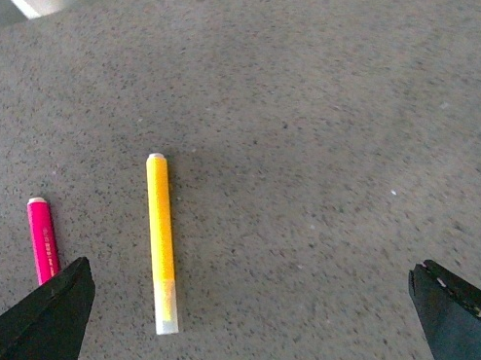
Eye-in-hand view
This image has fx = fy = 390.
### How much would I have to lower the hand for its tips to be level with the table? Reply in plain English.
The drop is 6.9 inches.

